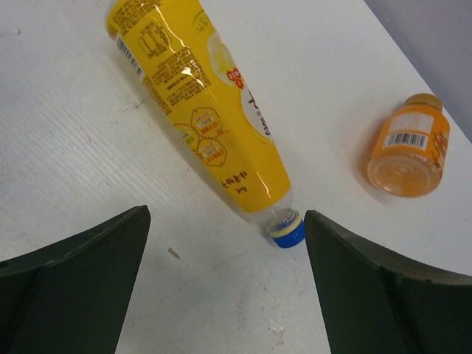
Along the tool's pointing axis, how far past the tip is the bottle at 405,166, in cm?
approx. 9.5 centimeters
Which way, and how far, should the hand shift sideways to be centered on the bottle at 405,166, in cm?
right 15.9 centimeters
